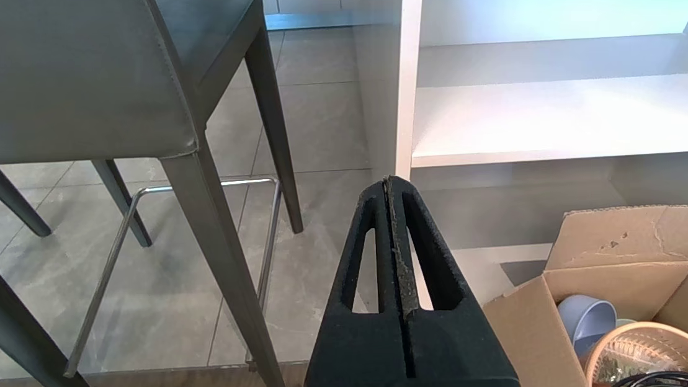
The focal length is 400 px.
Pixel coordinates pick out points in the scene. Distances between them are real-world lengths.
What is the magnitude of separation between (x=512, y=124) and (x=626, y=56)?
299mm

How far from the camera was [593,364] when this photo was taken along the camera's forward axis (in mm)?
505

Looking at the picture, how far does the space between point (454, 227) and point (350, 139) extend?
0.572m

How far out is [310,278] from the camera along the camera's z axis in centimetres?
89.7

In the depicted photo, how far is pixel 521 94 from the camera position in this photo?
1.813 ft

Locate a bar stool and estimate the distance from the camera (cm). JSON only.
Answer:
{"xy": [80, 75], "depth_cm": 32.4}

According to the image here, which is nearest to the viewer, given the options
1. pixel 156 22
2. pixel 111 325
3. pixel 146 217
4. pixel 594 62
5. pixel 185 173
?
pixel 156 22

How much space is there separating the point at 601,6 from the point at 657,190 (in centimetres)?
37.1

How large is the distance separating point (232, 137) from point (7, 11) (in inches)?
42.41

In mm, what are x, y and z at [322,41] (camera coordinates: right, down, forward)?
(-100, -722, 1928)

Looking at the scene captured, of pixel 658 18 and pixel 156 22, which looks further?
pixel 658 18

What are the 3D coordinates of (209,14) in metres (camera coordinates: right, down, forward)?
(-0.182, -0.241, 0.549)

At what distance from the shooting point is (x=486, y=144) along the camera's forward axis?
18.47 inches

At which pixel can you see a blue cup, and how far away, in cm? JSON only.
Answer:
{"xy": [585, 319], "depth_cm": 58.5}

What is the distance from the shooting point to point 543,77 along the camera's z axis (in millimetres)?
583

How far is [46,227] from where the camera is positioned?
3.428 ft

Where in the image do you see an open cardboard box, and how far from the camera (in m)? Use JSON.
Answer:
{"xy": [638, 247], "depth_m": 0.577}

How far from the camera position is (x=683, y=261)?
59.4 cm

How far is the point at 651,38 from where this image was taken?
674 mm
